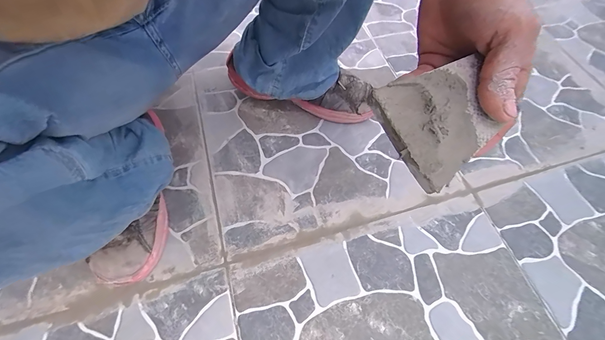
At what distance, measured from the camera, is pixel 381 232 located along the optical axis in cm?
43.7

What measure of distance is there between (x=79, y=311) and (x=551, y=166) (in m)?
0.76

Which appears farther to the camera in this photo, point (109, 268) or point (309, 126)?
point (309, 126)

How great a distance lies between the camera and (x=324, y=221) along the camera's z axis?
44.4cm

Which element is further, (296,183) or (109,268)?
(296,183)

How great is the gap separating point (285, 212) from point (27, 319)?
359 millimetres

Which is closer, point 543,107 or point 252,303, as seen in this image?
point 252,303

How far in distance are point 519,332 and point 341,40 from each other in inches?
18.25

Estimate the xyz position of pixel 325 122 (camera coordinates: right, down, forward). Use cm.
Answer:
(4.3, -8.8, 53.6)

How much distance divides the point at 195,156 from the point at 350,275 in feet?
1.04

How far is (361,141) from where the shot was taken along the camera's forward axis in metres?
0.52

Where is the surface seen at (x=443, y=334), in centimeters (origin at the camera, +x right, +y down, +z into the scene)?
(18.1, 21.1, 37.1)

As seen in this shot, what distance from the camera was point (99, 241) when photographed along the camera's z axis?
0.922 feet

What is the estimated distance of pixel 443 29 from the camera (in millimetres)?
237

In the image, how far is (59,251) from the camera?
239 millimetres

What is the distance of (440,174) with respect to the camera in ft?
0.64

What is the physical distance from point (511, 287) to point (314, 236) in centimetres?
28.2

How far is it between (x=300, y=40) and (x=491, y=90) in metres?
0.26

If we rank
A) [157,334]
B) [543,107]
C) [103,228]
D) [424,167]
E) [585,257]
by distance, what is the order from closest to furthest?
1. [424,167]
2. [103,228]
3. [157,334]
4. [585,257]
5. [543,107]

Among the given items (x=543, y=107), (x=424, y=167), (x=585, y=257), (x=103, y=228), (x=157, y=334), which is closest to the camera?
(x=424, y=167)

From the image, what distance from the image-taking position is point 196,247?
419 millimetres

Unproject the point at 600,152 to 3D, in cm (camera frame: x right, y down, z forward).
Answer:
(55.4, -3.2, 53.8)

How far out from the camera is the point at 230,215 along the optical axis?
1.461 ft
